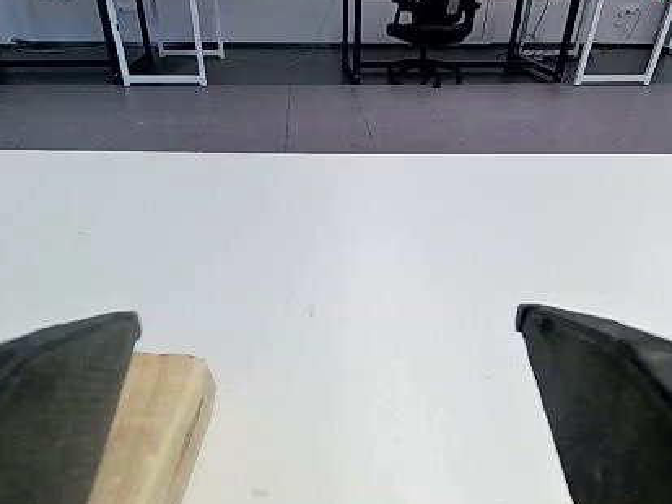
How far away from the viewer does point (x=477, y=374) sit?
It's about 21.9 cm away.
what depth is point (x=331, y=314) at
It's about 25.5 cm away.
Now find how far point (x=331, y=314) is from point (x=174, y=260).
About 10.5 cm, straight-line.
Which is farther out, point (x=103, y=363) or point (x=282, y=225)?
Point (x=282, y=225), by depth.
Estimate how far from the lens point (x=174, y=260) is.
29.6 cm.
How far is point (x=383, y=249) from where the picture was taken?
Roughly 30.4 cm.
